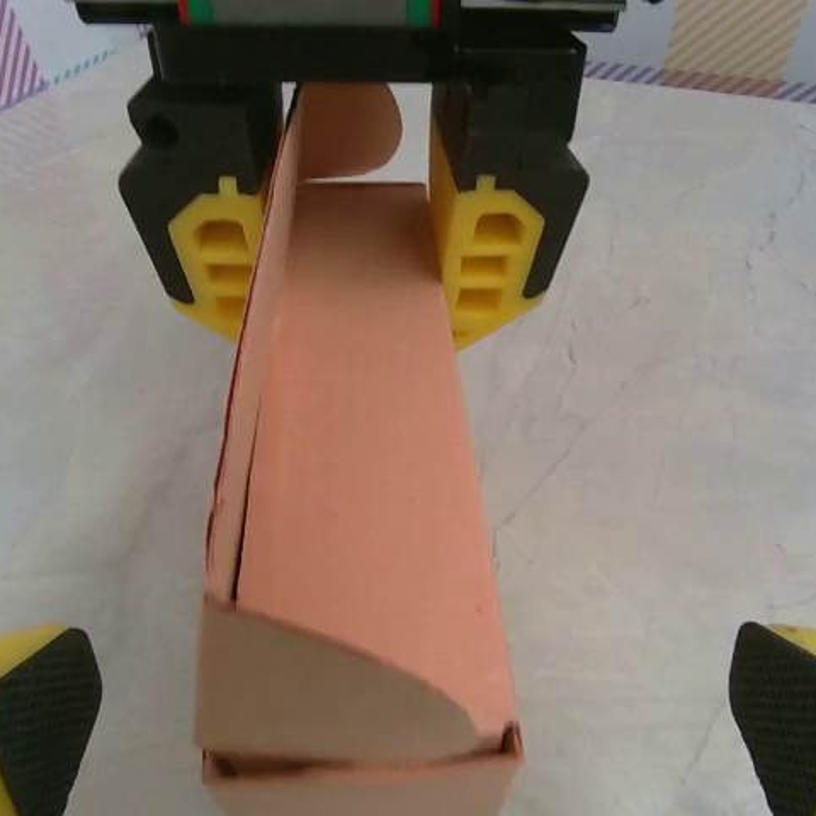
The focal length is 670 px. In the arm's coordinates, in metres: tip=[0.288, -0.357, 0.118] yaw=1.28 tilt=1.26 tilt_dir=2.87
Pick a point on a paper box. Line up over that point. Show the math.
Paper box: at (361, 512)
Going straight down, the gripper lands at: (416, 662)
Offset right in the image ≈ -0.007 m
Offset up in the image ≈ 0.017 m
Image right, in the arm's axes = (cos(yaw), sin(yaw)) = (cos(1.28), sin(1.28)) = (0.287, 0.958)
Image up, in the arm's axes = (-sin(yaw), cos(yaw)) = (-0.958, 0.287)
Move = offset right · image right + offset up · image up = -0.007 · (0.287, 0.958) + 0.017 · (-0.958, 0.287) = (-0.018, -0.002) m
Goal = tip + move = (0.288, -0.357) + (-0.018, -0.002) = (0.270, -0.359) m
Distance to move = √((-0.018)² + (-0.002)²) = 0.018 m
Lined up before moving (within 0.02 m)? 0.018 < 0.02, so yes
